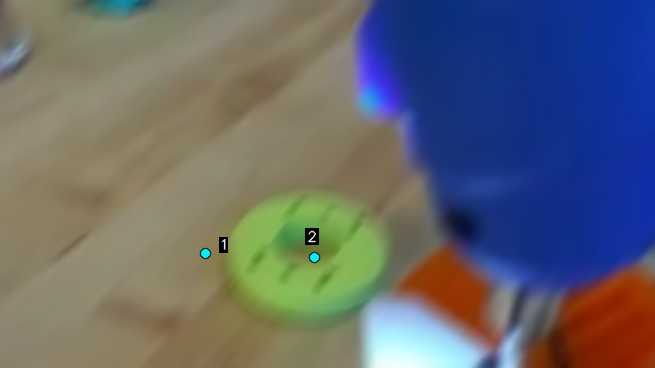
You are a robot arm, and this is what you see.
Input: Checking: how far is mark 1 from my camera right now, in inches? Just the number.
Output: 16.8
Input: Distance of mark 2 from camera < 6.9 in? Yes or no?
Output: no
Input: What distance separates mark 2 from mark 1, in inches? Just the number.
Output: 2.5
